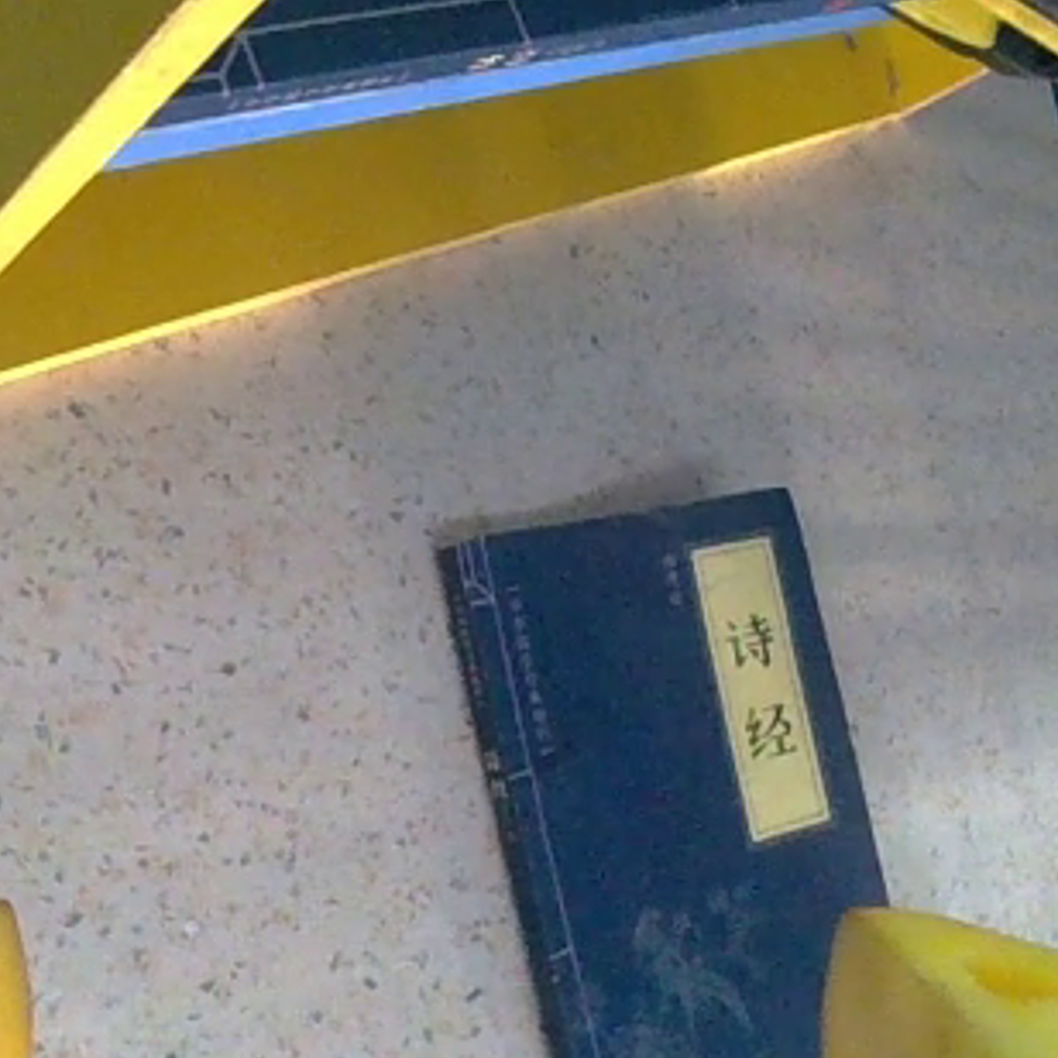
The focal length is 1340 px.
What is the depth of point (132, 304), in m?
0.334
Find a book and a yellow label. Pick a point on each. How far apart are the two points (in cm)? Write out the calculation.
Book: at (661, 726), depth ~ 40.1 cm
Yellow label: at (736, 575), depth ~ 42.4 cm
Gap across the image ~ 5.2 cm
Depth gap = 42.4 - 40.1 = 2.3 cm
Distance = sqrt(gap across the image**2 + depth gap**2) = sqrt(5.2**2 + 2.3**2) = 5.7 cm
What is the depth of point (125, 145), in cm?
18.9
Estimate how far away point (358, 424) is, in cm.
38.0
